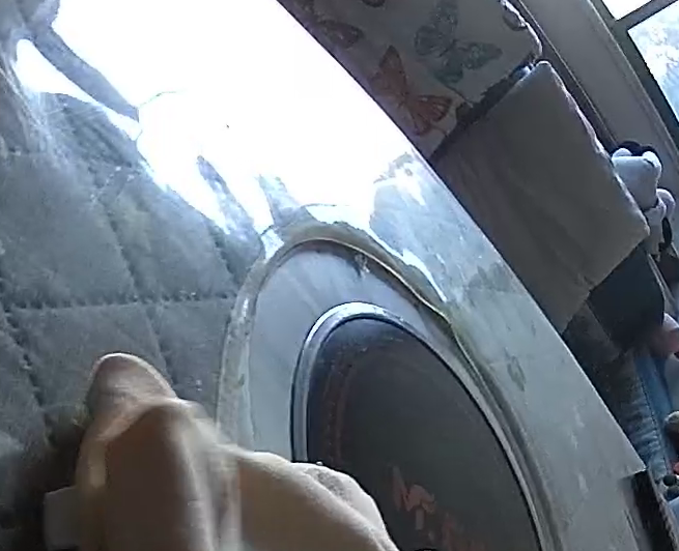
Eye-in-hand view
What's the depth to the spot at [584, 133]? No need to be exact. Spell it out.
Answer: One hundred ninety-two centimetres
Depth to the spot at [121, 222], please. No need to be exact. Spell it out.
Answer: Twenty-five centimetres
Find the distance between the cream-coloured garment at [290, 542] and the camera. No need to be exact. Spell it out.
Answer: Nineteen centimetres
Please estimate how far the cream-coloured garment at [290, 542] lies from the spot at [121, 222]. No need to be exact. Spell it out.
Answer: Twelve centimetres
